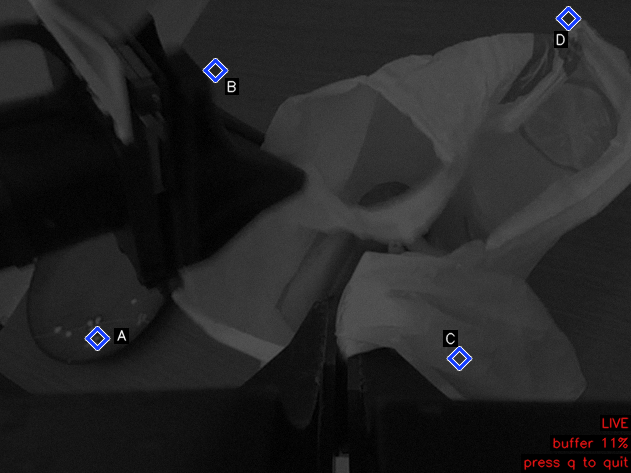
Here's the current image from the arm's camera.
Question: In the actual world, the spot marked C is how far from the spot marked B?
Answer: approximately 67.9 centimeters

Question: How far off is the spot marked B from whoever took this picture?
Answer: approximately 72.6 centimeters

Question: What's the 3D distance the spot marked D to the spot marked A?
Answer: approximately 59.9 centimeters

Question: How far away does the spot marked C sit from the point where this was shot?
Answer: approximately 11.4 centimeters

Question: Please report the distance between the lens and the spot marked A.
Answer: approximately 59.0 centimeters

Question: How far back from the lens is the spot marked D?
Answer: approximately 53.6 centimeters

